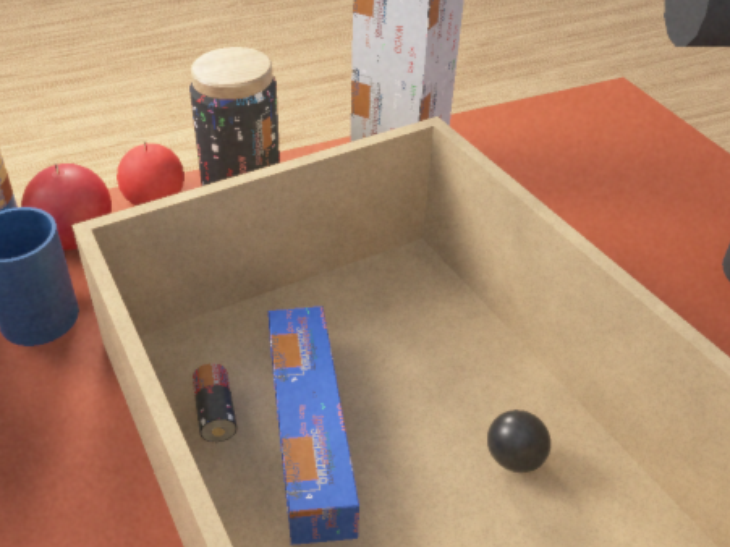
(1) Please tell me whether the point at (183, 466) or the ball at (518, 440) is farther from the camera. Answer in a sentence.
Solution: Of the point at (183, 466) and the ball at (518, 440), the one sitting further away is the ball at (518, 440).
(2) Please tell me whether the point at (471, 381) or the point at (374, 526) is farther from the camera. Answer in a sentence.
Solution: Of the point at (471, 381) and the point at (374, 526), the one sitting further away is the point at (471, 381).
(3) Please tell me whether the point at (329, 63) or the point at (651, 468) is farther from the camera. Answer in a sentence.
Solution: Of the point at (329, 63) and the point at (651, 468), the one sitting further away is the point at (329, 63).
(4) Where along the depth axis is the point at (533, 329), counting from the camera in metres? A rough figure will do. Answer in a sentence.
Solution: Measured from the camera, the point at (533, 329) is 0.61 m away.
